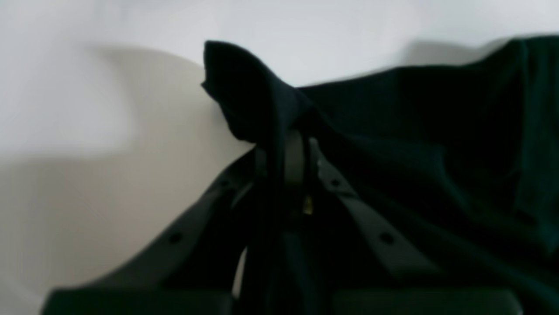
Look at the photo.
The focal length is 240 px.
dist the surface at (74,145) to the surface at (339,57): 139 millimeters
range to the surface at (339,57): 132 millimeters
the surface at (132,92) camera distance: 111 millimeters
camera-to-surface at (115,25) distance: 110 millimeters
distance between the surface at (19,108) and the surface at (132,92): 49 millimeters
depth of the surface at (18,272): 104 millimeters
